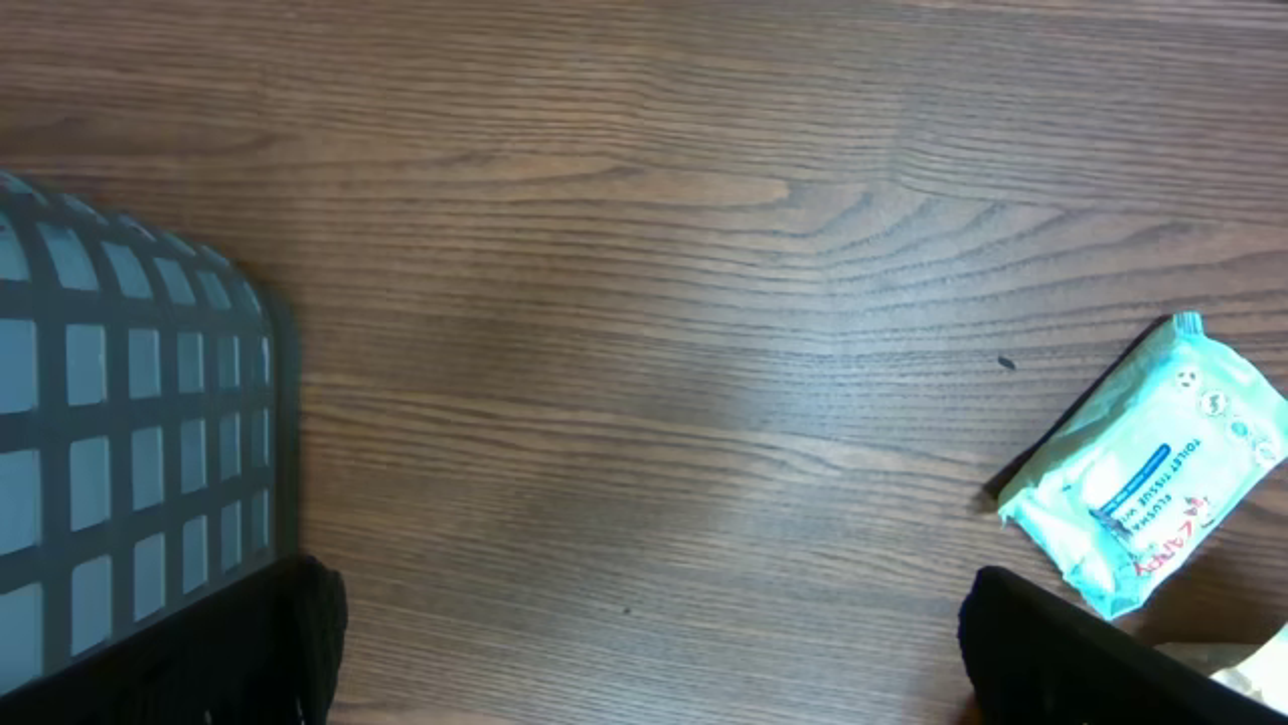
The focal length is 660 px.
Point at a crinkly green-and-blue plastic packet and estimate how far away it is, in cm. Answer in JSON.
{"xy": [1142, 472], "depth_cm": 28.0}
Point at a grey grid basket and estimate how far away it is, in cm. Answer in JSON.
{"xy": [141, 516], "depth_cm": 21.4}
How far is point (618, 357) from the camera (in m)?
0.323
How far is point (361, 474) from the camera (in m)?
0.335
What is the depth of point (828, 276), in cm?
31.5
